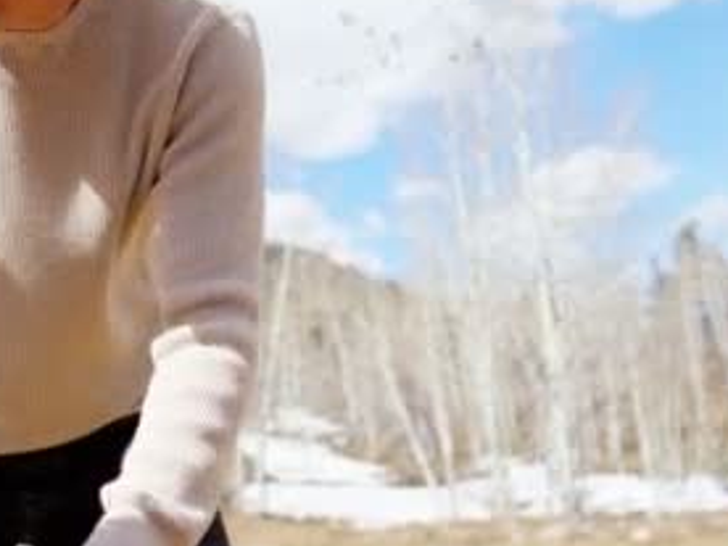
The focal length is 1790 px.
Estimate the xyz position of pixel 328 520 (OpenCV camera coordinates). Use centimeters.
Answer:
(-63, 430, 3123)

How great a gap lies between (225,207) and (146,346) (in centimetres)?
31

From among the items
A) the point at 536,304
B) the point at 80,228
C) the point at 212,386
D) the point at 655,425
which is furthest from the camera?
the point at 655,425

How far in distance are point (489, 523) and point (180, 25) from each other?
92.2 feet

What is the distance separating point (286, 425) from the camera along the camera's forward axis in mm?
48848

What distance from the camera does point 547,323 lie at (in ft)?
86.5

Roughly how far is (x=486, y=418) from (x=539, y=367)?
314 centimetres

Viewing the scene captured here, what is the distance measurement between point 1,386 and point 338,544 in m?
25.3

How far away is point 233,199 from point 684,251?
52.7 m

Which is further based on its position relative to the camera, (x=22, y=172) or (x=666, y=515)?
(x=666, y=515)

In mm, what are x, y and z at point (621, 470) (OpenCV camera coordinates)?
(5819, 4479, 41153)

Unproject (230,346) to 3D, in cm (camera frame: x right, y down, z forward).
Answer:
(-12, 6, 156)

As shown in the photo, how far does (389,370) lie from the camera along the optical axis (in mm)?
43361

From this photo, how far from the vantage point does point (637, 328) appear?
43169 millimetres

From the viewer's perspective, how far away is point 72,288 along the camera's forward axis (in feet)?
5.93

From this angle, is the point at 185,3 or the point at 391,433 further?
the point at 391,433

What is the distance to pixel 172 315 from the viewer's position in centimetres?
162

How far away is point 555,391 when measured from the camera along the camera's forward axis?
27.1 metres

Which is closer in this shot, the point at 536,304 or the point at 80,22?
the point at 80,22

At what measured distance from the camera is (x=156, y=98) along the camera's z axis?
1.76 metres

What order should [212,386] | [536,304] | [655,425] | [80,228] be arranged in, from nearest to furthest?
[212,386] → [80,228] → [536,304] → [655,425]

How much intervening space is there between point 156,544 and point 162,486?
0.05 metres

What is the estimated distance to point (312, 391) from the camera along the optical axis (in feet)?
175
